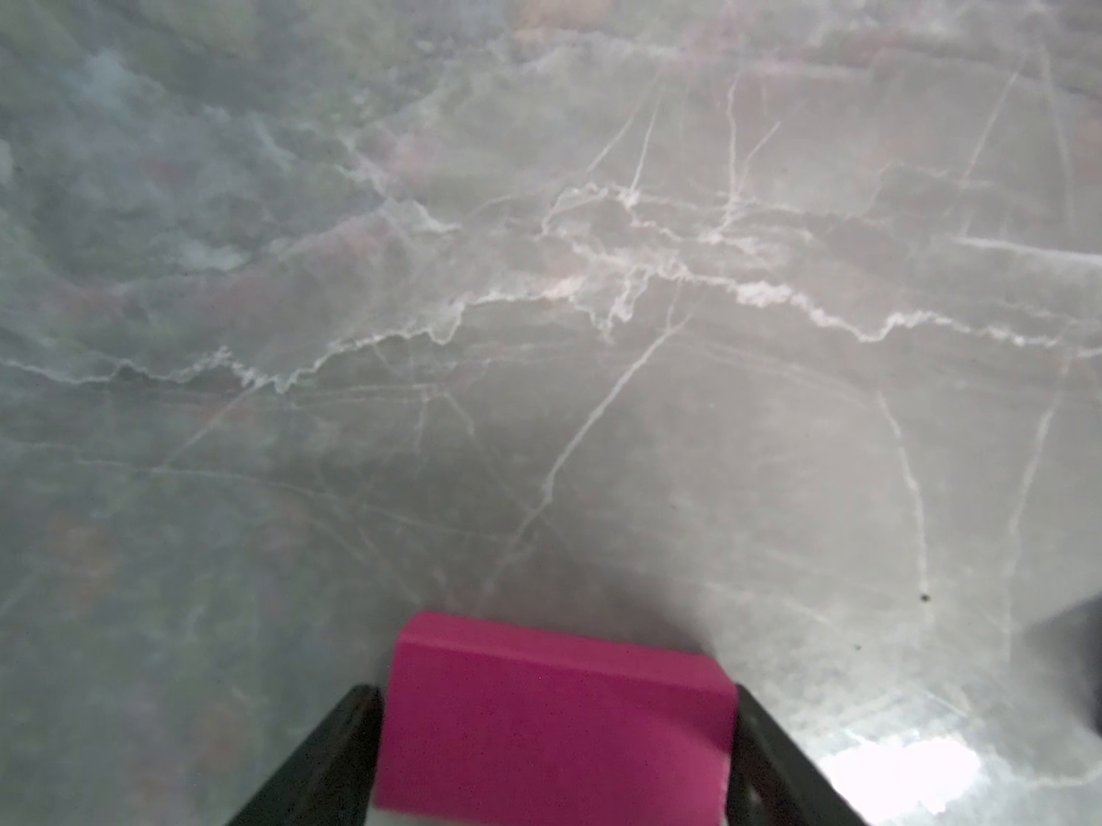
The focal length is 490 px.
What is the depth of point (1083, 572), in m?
0.099
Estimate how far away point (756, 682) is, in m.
0.099
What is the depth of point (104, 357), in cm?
10.3
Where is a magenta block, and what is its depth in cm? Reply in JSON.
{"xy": [547, 734], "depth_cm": 8.2}
